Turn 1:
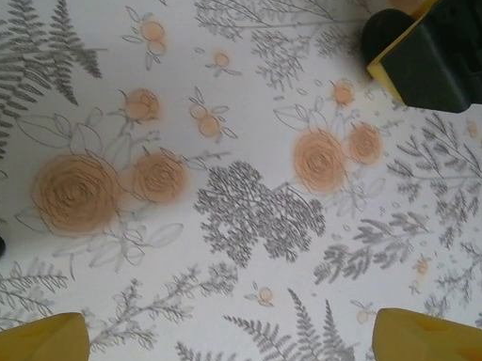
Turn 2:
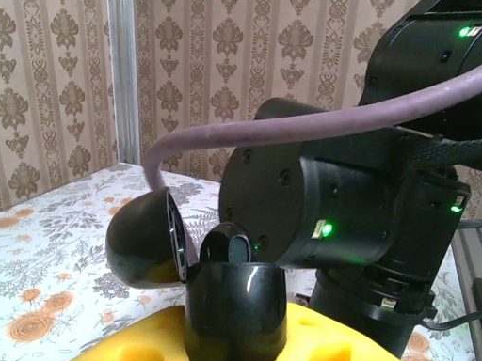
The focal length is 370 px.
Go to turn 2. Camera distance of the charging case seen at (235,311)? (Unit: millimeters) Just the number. 64
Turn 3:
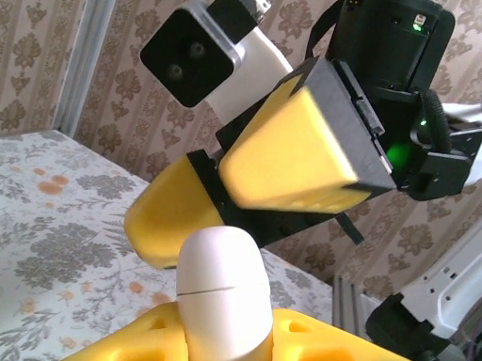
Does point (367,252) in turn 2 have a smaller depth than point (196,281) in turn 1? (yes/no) yes
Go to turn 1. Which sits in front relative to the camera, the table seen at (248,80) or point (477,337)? point (477,337)
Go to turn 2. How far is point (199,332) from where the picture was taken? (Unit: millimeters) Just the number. 65
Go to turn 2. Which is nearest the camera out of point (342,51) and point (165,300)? point (165,300)
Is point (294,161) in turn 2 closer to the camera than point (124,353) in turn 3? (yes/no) no
